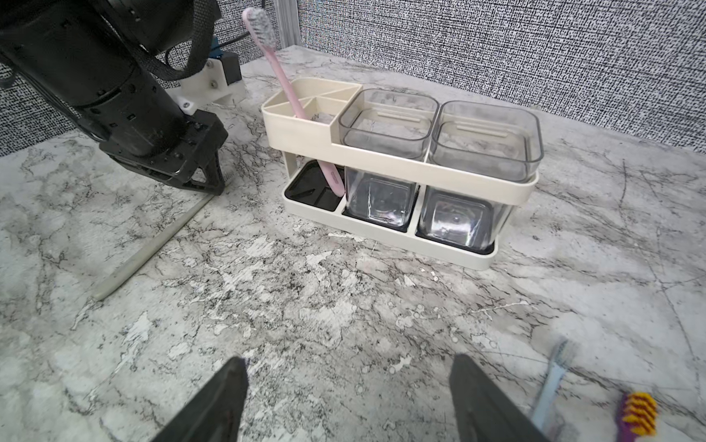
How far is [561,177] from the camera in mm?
365

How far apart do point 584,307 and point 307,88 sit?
1.023 ft

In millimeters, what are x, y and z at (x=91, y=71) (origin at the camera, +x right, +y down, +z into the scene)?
(-168, -89, 173)

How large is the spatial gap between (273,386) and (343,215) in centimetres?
15.4

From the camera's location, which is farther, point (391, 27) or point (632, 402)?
point (391, 27)

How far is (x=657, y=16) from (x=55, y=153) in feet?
2.839

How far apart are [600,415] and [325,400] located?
0.185 meters

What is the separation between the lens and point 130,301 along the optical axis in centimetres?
24.9

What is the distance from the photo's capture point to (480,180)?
20.2cm

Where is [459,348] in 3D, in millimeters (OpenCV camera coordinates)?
(83, 93, 218)

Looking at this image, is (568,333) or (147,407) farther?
(568,333)

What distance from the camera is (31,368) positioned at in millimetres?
212

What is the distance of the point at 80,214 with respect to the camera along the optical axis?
0.326 metres

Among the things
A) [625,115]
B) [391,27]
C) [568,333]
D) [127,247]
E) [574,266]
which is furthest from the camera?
[391,27]

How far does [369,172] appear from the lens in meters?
0.246

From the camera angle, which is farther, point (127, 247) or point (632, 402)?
point (127, 247)

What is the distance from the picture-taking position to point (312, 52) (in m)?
0.713

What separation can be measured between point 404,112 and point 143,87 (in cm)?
20.8

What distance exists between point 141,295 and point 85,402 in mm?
80

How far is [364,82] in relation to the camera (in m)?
0.568

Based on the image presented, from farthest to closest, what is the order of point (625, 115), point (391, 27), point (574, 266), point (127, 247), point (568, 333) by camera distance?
1. point (391, 27)
2. point (625, 115)
3. point (127, 247)
4. point (574, 266)
5. point (568, 333)

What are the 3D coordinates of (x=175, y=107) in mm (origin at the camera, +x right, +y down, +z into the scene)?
(-156, -93, 237)

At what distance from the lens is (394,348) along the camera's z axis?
0.718ft
